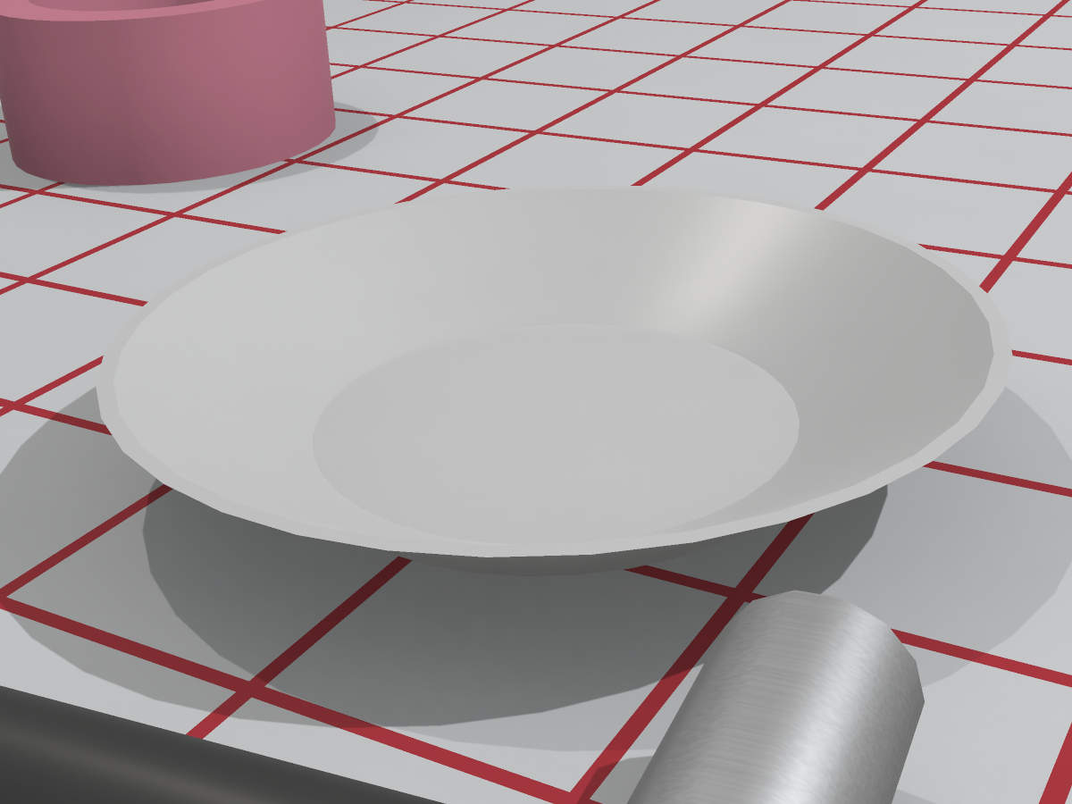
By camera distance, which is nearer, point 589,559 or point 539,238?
point 589,559

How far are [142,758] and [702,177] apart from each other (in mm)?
293

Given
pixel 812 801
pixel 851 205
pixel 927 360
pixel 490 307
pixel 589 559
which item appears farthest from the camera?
pixel 851 205

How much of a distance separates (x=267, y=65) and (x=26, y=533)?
0.221 m

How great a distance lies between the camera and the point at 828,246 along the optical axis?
31.4cm

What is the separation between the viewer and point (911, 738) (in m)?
0.181

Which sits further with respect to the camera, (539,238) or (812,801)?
(539,238)

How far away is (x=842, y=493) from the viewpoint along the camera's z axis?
8.44 inches

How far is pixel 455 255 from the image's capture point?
0.335m

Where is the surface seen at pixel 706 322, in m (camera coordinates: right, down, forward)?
(0.036, -0.017, 0.316)

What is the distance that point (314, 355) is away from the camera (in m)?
0.305

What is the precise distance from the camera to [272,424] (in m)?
0.280

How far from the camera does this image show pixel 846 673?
17.5 cm

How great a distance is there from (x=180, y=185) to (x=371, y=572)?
0.229 metres

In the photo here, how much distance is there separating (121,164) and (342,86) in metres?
0.120

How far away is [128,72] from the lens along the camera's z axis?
1.409 ft

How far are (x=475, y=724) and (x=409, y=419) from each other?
0.089 m

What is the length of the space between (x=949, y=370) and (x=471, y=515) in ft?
0.281

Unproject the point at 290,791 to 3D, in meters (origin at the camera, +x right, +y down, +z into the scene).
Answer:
(-0.026, 0.041, 0.160)

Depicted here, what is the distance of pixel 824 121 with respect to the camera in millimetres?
470

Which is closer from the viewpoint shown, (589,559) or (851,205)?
(589,559)

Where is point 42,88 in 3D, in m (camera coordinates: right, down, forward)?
(-0.143, -0.091, 0.438)

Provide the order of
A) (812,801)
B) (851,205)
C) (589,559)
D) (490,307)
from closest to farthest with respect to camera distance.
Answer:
(812,801) < (589,559) < (490,307) < (851,205)
